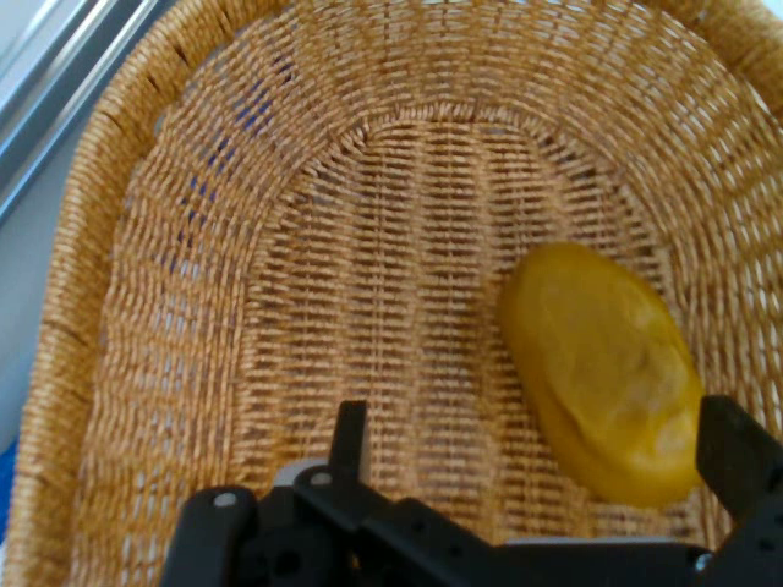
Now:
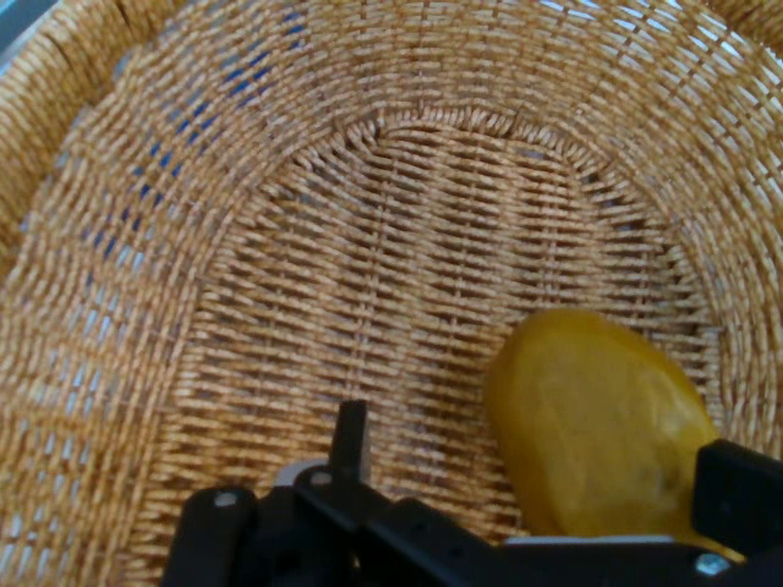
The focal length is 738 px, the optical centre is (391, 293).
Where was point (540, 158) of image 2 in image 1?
[501, 133]
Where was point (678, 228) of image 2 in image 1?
[624, 170]
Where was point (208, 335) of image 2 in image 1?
[258, 319]
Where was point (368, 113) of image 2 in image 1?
[355, 122]
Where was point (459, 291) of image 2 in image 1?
[451, 252]
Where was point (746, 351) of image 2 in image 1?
[694, 261]
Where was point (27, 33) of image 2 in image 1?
[69, 103]
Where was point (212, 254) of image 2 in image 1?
[251, 256]
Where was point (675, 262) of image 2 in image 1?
[625, 198]
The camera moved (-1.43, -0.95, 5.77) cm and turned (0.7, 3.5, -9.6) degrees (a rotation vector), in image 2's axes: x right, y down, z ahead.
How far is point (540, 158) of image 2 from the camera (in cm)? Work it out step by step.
Match in image 1: (501, 133)
Lens distortion: small
Corrected for the turn = (501, 133) rotated by (-0.7, -3.5, 9.6) degrees = (479, 160)
Parallax in x = 479 - 540 = -61 px
Pixels from centre = 479 - 391 = 88 px
Depth = (focal length · move right - pixels from centre · move ahead) / parallax = (738 · (-1.43) - 88 · 5.77) / (-61) = (-1055.34 - 507.76) / (-61) = -1563.1 / (-61) = 25.6 cm
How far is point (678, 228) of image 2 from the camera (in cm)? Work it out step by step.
Match in image 1: (624, 170)
Lens distortion: small
Corrected for the turn = (624, 170) rotated by (-0.7, -3.5, 9.6) degrees = (591, 217)
Parallax in x = 591 - 678 = -87 px
Pixels from centre = 591 - 391 = 200 px
Depth = (focal length · move right - pixels from centre · move ahead) / parallax = (738 · (-1.43) - 200 · 5.77) / (-87) = (-1055.34 - 1154) / (-87) = -2209.34 / (-87) = 25.4 cm
